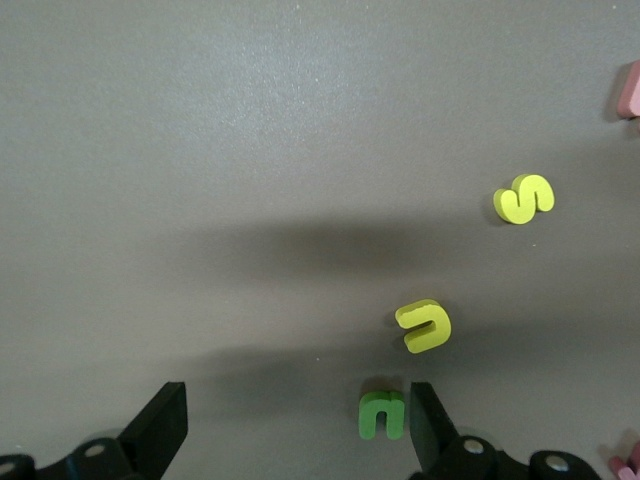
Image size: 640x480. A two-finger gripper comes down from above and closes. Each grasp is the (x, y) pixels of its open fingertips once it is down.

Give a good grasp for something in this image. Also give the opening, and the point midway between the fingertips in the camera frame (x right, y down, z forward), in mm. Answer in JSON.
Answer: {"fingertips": [[337, 413], [419, 412]], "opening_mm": 44, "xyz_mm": [30, 90, 206]}

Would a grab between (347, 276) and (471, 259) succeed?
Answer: No

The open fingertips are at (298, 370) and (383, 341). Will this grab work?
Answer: No

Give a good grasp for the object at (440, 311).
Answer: [[379, 338], [465, 308]]

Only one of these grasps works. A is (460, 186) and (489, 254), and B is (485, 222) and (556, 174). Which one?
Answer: B

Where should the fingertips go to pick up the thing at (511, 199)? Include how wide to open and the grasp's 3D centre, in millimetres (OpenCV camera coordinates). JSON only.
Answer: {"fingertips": [[502, 159], [538, 235]], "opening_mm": 42, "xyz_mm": [94, -22, 184]}

